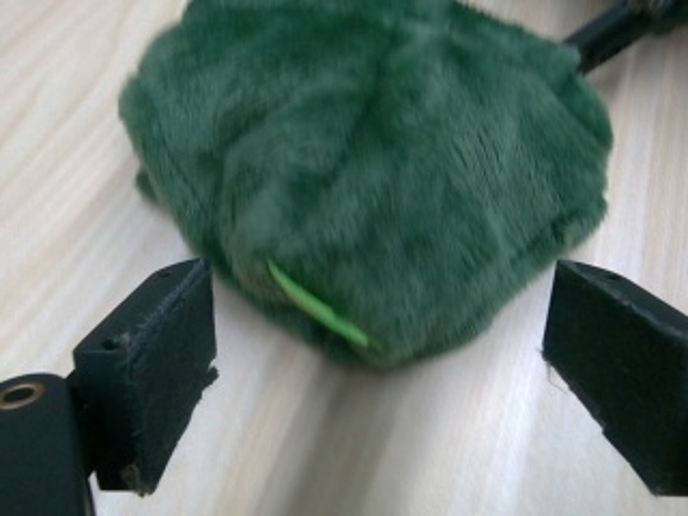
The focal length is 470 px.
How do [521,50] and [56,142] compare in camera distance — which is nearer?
[521,50]

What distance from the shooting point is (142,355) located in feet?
0.222

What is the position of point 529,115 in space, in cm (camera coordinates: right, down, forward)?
(5.8, -4.4, 14.5)

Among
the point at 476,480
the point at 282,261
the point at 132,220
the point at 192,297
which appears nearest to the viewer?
the point at 192,297

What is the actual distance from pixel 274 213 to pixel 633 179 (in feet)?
0.563

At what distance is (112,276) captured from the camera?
169 millimetres

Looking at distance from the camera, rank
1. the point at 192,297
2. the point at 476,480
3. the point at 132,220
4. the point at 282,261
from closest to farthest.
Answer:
1. the point at 192,297
2. the point at 282,261
3. the point at 476,480
4. the point at 132,220

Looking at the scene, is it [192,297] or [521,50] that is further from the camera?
[521,50]

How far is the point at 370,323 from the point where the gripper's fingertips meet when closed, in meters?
0.020

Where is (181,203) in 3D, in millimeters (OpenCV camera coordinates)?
(-51, -17, 146)

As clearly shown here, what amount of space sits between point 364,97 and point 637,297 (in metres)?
0.092

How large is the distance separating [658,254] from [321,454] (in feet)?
0.519

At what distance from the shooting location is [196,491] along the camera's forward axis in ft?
0.459

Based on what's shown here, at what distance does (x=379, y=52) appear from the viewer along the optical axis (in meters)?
0.144

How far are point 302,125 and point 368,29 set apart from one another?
1.59 inches

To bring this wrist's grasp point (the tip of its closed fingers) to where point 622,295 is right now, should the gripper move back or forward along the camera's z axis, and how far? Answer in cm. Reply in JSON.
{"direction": "back", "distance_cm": 3.4}

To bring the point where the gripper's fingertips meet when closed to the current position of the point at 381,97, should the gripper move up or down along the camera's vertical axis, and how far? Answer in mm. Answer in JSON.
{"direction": "up", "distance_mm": 55}

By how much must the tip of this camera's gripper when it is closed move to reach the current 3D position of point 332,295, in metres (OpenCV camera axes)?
(-0.012, 0.003, 0.016)

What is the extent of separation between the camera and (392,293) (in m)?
0.128

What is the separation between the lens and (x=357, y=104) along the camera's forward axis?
5.44 inches

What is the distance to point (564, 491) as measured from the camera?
0.149 meters

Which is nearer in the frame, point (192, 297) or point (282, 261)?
point (192, 297)

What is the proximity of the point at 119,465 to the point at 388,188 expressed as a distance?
0.091 metres

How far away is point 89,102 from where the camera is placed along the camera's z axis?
0.673 ft

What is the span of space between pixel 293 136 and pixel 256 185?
18mm

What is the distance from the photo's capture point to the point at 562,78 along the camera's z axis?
0.505 ft

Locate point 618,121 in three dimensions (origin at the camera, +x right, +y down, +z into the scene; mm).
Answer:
(133, -66, 227)
